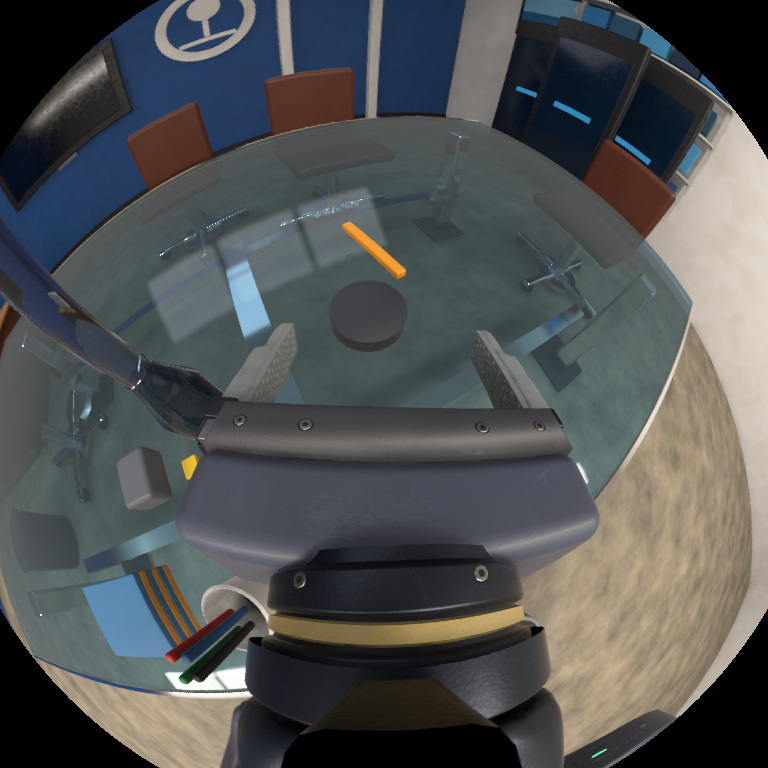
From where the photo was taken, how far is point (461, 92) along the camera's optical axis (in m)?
2.544

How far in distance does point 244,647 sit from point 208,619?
0.150ft

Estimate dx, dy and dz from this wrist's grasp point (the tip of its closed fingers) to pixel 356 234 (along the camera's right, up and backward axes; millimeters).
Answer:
(-46, 221, -235)

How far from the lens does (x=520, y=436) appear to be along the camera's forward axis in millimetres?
71

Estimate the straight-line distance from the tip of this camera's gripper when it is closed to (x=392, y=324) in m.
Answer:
0.196

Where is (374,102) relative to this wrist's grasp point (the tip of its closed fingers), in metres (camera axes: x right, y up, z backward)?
(-0.150, 4.396, -2.378)

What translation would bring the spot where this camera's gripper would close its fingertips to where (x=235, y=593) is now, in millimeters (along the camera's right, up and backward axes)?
(-181, -281, -58)

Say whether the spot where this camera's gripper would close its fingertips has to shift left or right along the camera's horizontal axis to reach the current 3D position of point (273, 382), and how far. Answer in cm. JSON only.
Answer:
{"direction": "left", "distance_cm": 5.4}

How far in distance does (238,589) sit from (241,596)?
0.346ft

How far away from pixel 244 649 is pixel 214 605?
0.191 feet

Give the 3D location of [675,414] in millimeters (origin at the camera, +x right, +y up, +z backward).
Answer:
(2280, -239, -1188)

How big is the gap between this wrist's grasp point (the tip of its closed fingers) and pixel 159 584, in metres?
0.418

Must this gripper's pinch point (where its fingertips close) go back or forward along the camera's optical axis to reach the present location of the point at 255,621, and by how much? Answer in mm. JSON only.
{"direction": "forward", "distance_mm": 40}

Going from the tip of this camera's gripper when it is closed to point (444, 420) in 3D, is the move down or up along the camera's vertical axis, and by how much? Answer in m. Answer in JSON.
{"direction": "down", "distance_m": 0.038}

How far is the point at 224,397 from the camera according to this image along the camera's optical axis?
0.300ft

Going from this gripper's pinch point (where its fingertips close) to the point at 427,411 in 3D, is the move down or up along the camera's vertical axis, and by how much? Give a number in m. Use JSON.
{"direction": "down", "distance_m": 0.036}

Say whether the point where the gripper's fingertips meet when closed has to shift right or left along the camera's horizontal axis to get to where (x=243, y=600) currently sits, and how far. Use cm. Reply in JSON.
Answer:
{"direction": "left", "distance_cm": 17.7}

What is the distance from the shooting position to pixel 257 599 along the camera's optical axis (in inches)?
6.79

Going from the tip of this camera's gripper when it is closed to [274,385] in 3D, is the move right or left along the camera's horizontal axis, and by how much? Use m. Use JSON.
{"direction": "left", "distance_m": 0.054}

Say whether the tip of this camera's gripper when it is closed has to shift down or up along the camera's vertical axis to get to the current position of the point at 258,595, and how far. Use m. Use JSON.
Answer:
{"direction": "down", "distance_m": 0.230}
